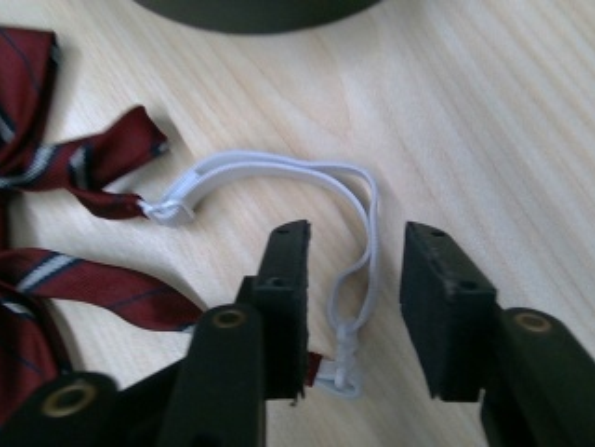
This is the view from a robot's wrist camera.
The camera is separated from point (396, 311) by 4.9 inches.
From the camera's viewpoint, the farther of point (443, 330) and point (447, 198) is point (447, 198).
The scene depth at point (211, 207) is 5.1 inches.
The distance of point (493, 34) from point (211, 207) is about 4.2 inches.
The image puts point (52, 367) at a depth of 4.8 inches.
